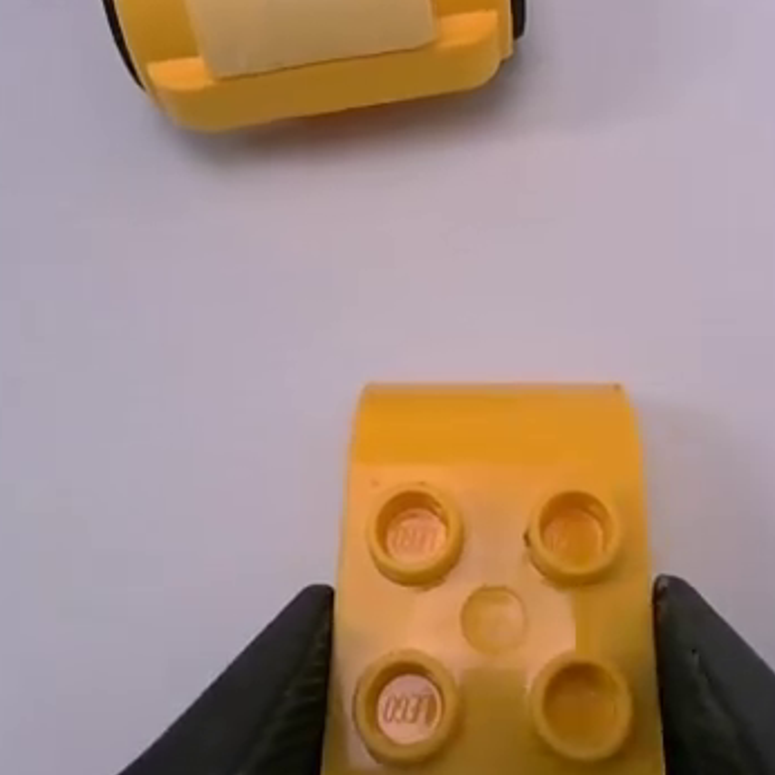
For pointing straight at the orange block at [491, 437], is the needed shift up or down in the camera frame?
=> Up in the wrist-cam view.
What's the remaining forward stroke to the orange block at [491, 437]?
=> 7 millimeters along the approach axis.
